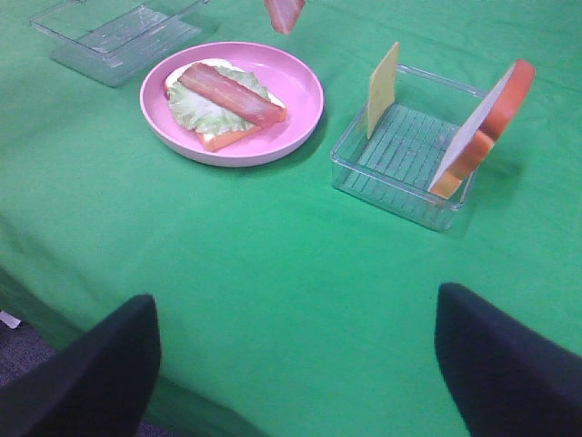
To be level with the thin yellow cheese slice @ (383, 79), the gripper must still advance 17in.
Centering the claw on the thin yellow cheese slice @ (383, 79) means moving it 4in to the right and 1in up.
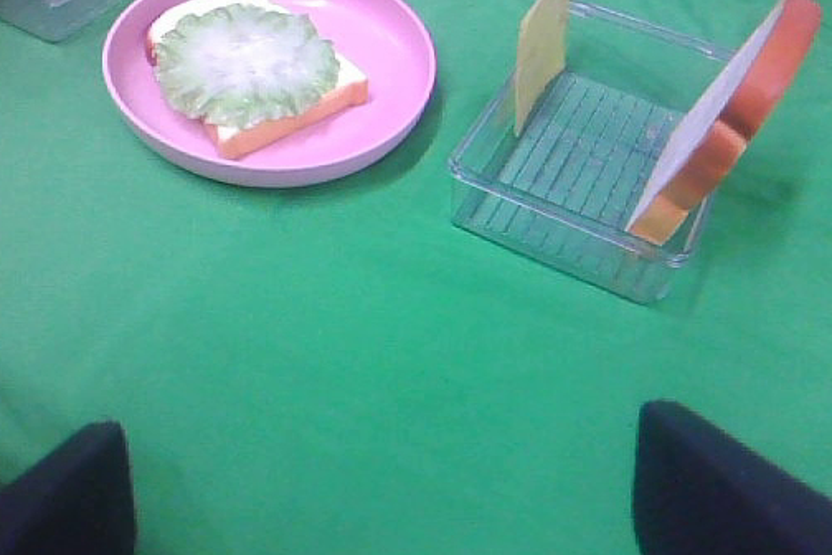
To be level with the bread slice @ (233, 142), the gripper must still advance 15in.
